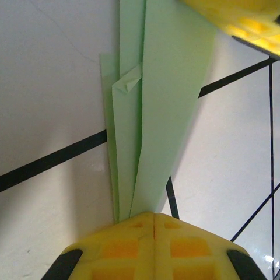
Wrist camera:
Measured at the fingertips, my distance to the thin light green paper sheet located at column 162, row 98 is 2.0 inches.
